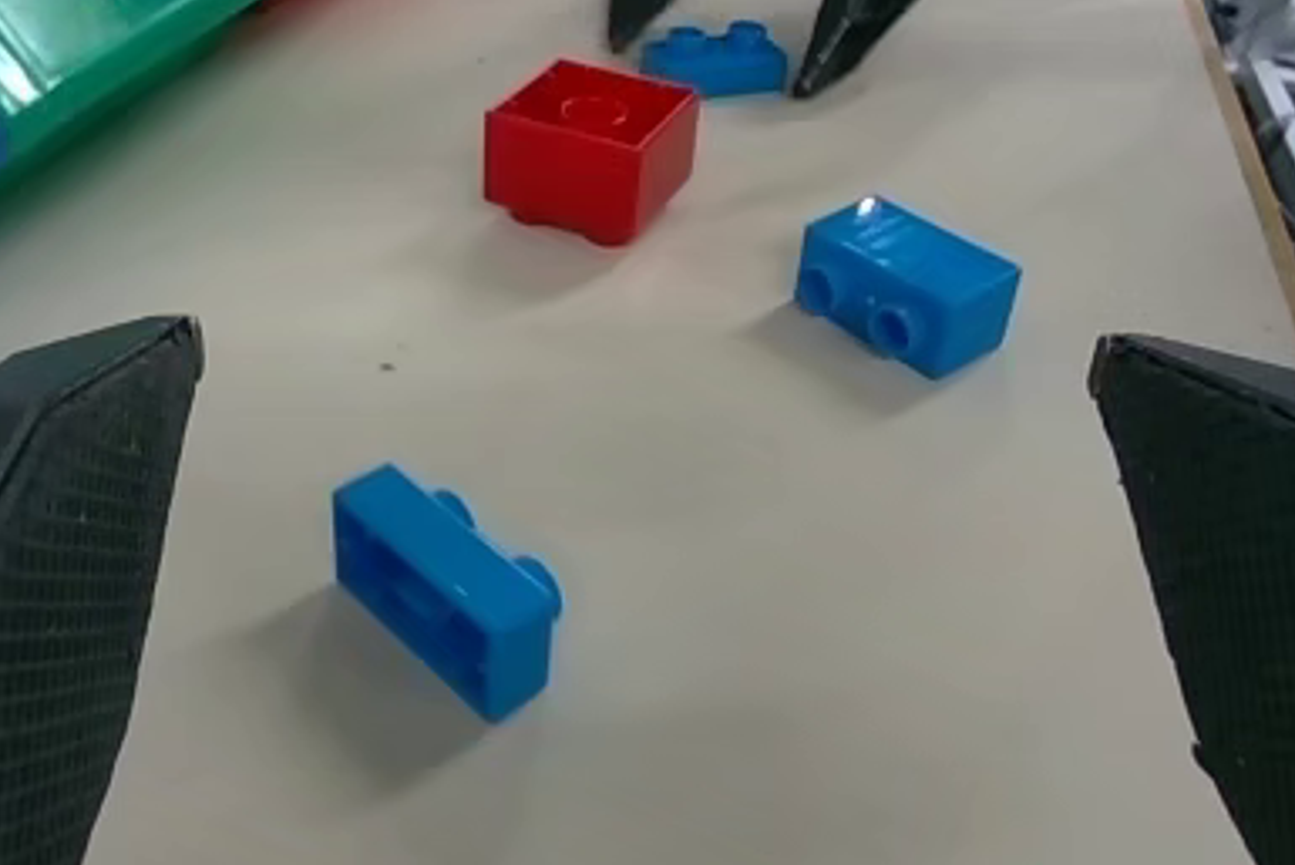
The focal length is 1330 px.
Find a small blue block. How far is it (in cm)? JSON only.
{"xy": [741, 62], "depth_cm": 30.3}
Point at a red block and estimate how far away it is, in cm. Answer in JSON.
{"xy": [593, 146], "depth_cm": 24.6}
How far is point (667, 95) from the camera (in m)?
0.264
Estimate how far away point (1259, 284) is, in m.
0.249
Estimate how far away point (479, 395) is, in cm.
21.2
